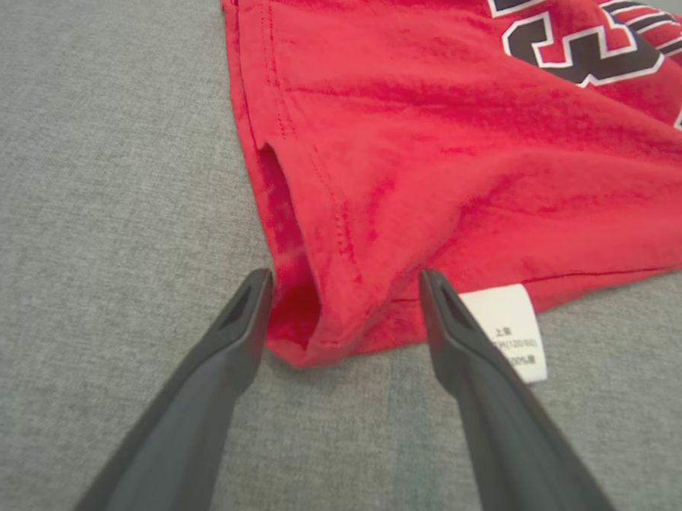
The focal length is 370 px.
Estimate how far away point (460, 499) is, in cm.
10.1
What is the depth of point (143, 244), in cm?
12.1
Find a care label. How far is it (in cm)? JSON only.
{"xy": [516, 325], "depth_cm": 11.5}
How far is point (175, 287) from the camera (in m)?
0.12
